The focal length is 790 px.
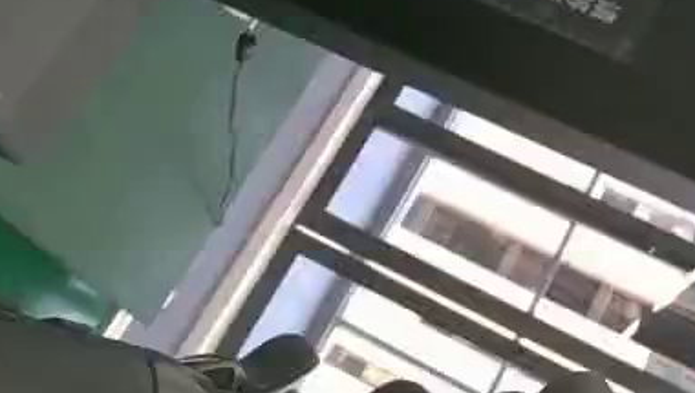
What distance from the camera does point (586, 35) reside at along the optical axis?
421 mm

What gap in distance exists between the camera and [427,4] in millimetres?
443

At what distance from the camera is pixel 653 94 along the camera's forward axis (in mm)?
406

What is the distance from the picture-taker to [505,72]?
425mm

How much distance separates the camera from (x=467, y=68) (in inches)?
16.90

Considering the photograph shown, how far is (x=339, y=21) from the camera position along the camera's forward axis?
451 mm
